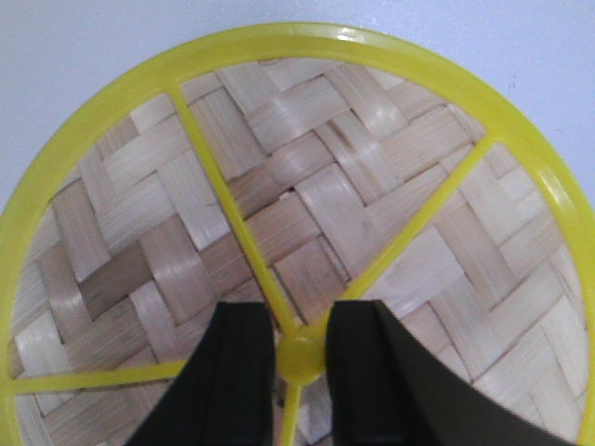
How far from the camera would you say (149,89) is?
0.150 metres

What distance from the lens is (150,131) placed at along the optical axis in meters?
0.145

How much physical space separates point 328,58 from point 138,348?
108mm

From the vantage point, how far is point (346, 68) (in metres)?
0.153

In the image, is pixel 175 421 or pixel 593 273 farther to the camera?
pixel 593 273

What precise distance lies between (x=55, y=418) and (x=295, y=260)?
8.0 cm

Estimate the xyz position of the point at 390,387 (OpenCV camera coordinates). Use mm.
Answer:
(18, 32, 85)

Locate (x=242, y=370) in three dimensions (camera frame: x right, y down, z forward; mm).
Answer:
(-10, 29, 86)

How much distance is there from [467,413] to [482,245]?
7.8 centimetres

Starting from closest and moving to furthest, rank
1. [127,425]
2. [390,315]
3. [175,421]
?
[175,421] < [390,315] < [127,425]

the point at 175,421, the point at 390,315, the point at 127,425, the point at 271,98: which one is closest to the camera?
the point at 175,421

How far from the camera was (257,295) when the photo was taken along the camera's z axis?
0.422 ft

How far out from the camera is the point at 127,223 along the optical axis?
136 millimetres

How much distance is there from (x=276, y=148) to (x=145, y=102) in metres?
0.047

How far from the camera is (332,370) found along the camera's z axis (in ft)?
0.318

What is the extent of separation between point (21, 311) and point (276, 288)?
0.078 metres

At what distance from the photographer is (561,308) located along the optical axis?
143mm

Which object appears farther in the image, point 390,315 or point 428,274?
point 428,274

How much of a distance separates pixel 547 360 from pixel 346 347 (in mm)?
79

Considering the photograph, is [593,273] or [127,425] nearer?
[127,425]

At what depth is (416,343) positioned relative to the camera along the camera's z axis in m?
0.090

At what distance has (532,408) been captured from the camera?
13.3 cm

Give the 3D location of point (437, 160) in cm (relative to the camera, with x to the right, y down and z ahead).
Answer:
(4.6, -1.7, 14.6)
